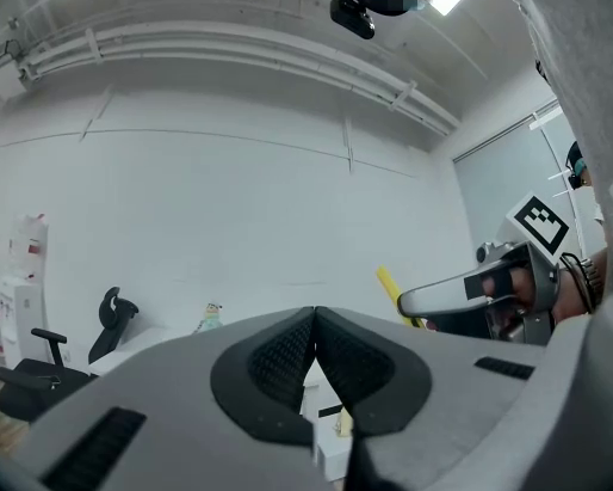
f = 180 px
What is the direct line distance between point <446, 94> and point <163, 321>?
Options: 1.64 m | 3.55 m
3.55 m
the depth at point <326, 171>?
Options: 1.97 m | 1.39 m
1.39 m
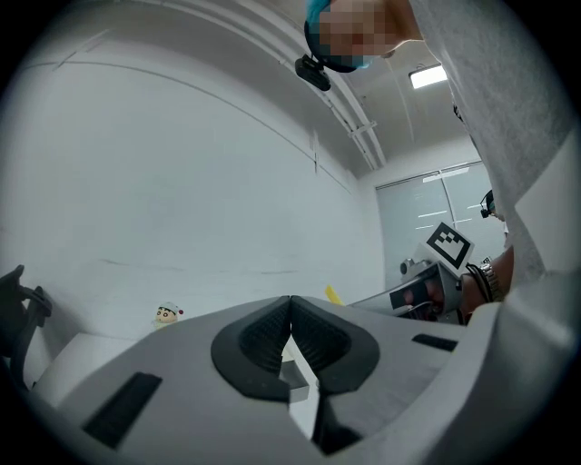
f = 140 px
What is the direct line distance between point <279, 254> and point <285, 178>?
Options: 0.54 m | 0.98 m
0.54 m
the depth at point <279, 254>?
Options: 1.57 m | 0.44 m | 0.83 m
0.83 m
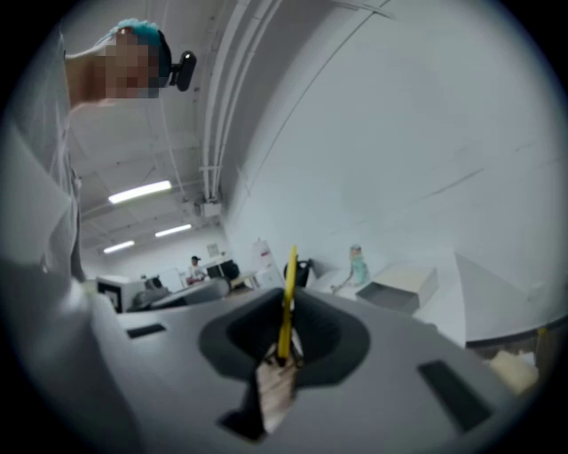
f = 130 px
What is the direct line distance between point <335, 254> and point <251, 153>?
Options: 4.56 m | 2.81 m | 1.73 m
1.73 m
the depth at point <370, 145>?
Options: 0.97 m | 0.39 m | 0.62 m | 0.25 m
0.62 m
